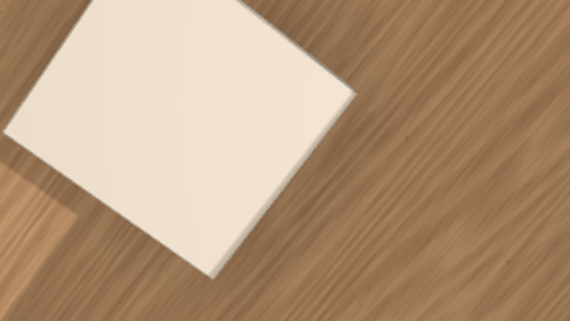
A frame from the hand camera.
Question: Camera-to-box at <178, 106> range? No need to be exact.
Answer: about 307 mm

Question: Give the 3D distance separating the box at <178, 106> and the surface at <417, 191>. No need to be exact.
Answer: about 113 mm

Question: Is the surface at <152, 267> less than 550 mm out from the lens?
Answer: yes

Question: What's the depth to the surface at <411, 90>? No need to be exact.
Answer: about 345 mm

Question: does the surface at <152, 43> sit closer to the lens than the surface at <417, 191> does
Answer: yes

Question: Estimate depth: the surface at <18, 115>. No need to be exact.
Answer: about 307 mm

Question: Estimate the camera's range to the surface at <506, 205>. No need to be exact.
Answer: about 355 mm

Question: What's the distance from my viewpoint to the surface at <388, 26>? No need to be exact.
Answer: about 340 mm

